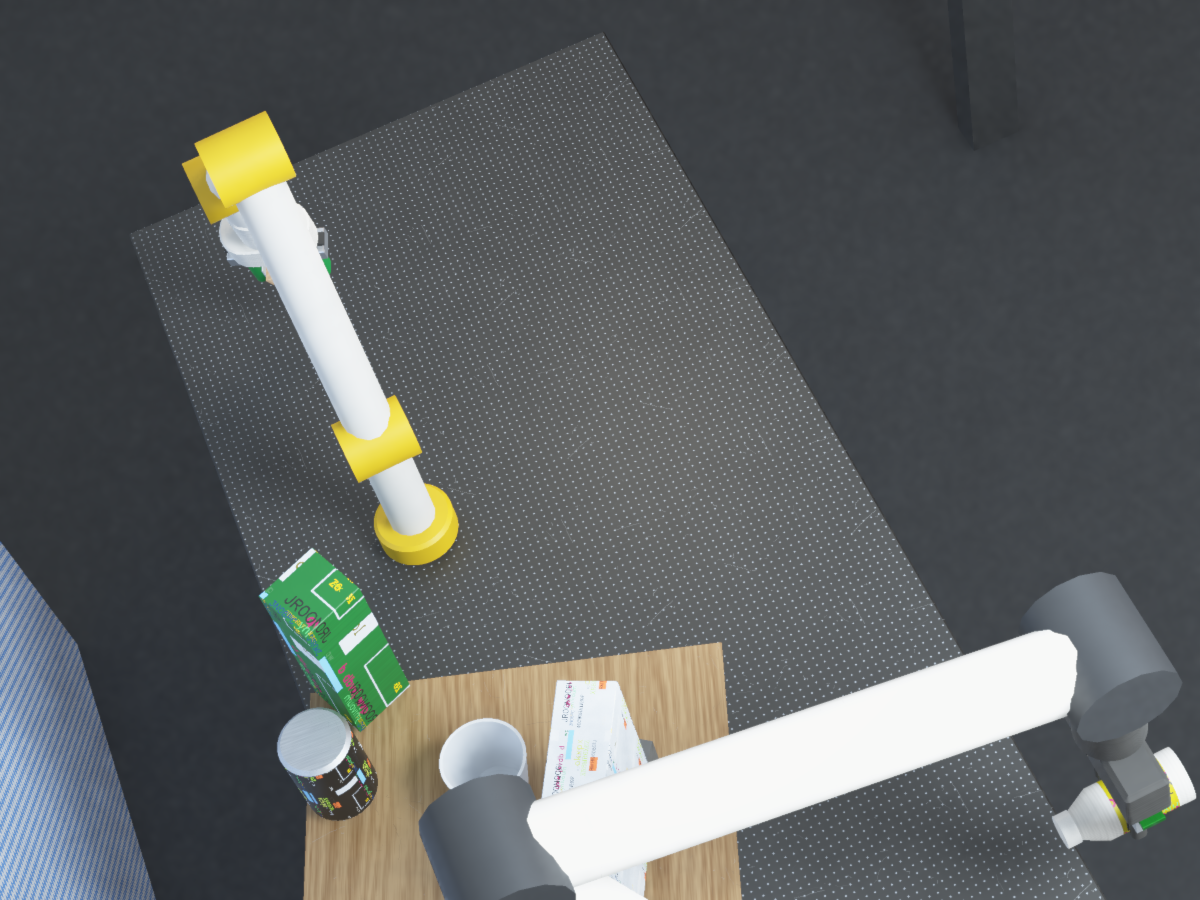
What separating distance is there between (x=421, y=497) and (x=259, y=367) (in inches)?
13.64

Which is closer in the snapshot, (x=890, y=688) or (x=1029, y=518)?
(x=890, y=688)

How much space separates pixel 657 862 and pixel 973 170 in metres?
1.664

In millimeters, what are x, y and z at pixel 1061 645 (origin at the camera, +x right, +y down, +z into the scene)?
(341, 144, 1759)

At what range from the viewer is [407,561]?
8.258ft

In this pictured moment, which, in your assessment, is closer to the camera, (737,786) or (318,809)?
(737,786)

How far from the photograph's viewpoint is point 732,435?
254.4 centimetres

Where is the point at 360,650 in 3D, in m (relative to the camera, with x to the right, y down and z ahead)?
(-0.235, 0.197, 2.342)

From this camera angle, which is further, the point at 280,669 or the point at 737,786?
the point at 280,669

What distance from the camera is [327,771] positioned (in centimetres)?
228.5

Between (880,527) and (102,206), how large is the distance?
6.266 ft

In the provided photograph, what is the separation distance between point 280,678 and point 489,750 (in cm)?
106.5

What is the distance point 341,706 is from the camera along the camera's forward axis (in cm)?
239.6

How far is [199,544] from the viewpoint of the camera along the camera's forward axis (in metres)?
3.514

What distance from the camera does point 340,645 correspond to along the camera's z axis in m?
2.311

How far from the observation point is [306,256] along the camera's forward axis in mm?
2222

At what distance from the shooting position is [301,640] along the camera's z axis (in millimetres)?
2290
